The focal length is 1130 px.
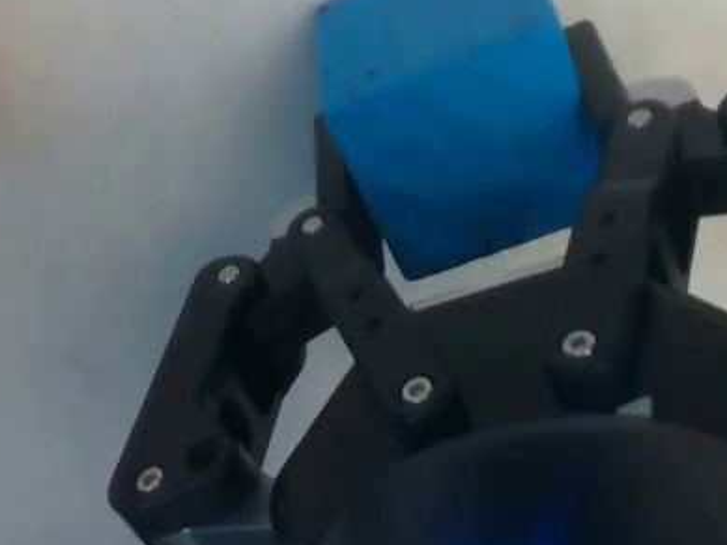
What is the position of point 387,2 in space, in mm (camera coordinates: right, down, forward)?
(5, -59, 249)

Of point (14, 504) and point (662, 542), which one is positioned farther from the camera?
point (14, 504)

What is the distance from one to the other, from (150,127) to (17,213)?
44mm

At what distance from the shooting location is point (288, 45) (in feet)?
0.896

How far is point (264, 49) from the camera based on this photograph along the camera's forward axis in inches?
10.75

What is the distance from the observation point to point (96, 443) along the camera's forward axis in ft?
1.140

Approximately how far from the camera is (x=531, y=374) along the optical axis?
14.3cm

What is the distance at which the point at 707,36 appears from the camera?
28.1 cm

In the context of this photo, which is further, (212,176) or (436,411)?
(212,176)

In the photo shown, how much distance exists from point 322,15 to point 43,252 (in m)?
0.104

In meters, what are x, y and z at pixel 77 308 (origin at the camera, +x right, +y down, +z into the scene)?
(-0.080, 0.010, 0.316)

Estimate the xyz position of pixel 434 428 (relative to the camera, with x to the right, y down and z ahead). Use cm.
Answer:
(0.9, 1.9, 13.6)

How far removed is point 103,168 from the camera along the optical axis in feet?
0.949

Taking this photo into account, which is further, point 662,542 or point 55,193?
point 55,193

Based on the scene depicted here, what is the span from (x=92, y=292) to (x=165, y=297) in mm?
20

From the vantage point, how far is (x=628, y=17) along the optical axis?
276 mm

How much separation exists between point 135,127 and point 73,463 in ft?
0.403

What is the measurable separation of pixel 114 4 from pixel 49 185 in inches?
2.12

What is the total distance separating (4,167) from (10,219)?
16mm

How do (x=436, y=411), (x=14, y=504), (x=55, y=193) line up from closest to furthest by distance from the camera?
(x=436, y=411) → (x=55, y=193) → (x=14, y=504)

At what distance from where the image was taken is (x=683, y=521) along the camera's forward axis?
0.367ft

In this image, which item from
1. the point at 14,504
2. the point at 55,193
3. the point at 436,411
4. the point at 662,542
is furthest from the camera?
the point at 14,504

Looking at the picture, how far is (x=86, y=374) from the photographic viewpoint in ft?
1.085
